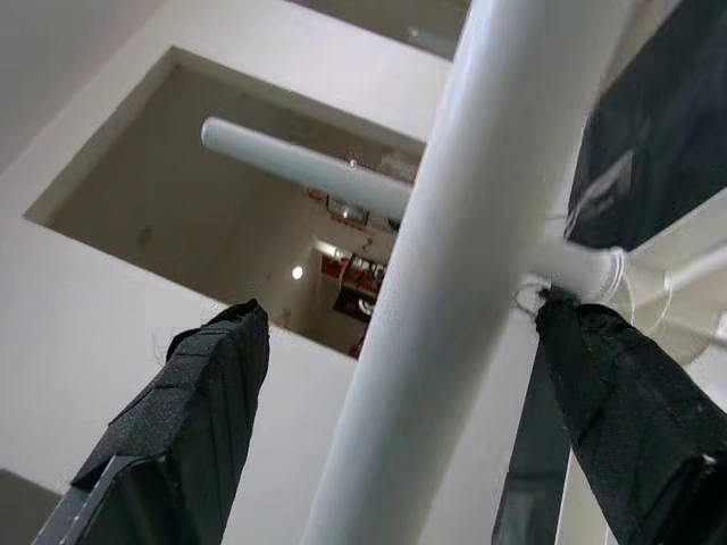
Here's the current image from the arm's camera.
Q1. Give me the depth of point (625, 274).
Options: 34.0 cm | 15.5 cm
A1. 34.0 cm

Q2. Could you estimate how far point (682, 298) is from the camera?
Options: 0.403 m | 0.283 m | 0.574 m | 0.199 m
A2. 0.283 m

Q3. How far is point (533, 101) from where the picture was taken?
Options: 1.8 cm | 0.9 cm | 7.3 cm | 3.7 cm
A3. 7.3 cm

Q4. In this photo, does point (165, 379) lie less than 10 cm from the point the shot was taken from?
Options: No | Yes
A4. Yes

